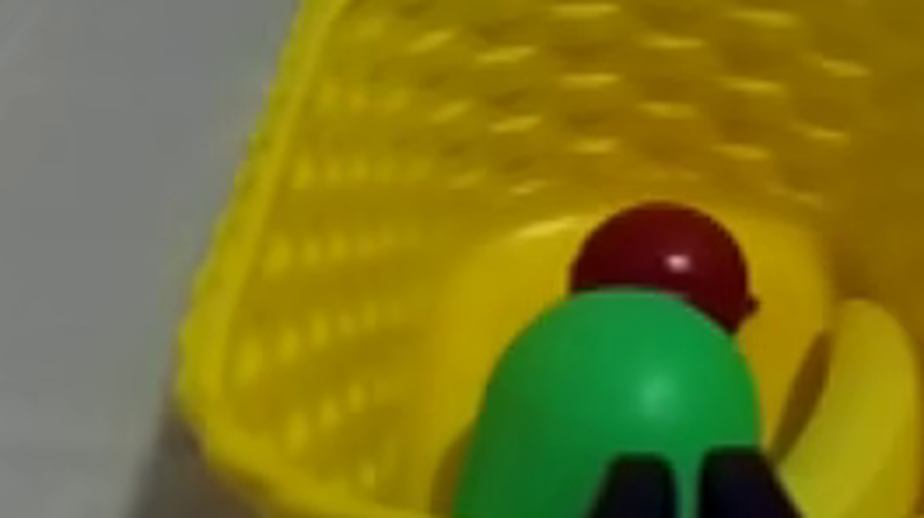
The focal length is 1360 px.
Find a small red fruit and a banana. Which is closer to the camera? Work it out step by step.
Small red fruit: at (659, 246), depth ≈ 36.5 cm
Banana: at (855, 456), depth ≈ 31.6 cm
Depths: 31.6 < 36.5
Answer: banana
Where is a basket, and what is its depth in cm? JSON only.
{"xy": [586, 50], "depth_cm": 41.3}
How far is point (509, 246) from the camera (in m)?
0.428
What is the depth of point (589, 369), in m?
0.302
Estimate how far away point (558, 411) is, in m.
0.297
